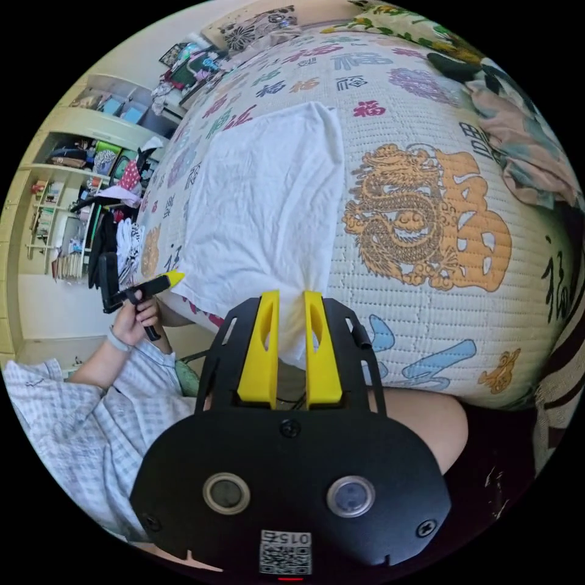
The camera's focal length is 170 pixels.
Q: distance camera the patterned bedspread located at column 426, row 225
[1] 8.7 inches
[2] 4.4 inches
[3] 33.5 inches
[4] 17.1 inches
A: 2
Q: For the log: distance between the spot at pixel column 325, row 259 and the patterned bedspread located at column 426, row 225?
[1] 7.9 inches
[2] 3.9 inches
A: 2
Q: depth of the spot at pixel column 158, row 183
[1] 9.7 inches
[2] 16.9 inches
A: 2
Q: How far off is the spot at pixel column 393, row 354 from the spot at pixel column 336, row 323?
[1] 12.1 inches
[2] 23.6 inches
[3] 3.2 inches
[4] 6.2 inches
A: 3
Q: Estimate the distance between the camera and the spot at pixel column 393, row 354.
[1] 3.4 inches
[2] 2.3 inches
[3] 7.4 inches
[4] 5.0 inches
A: 4
Q: The spot at pixel column 325, row 259 — depth?
[1] 13.3 inches
[2] 6.1 inches
A: 2
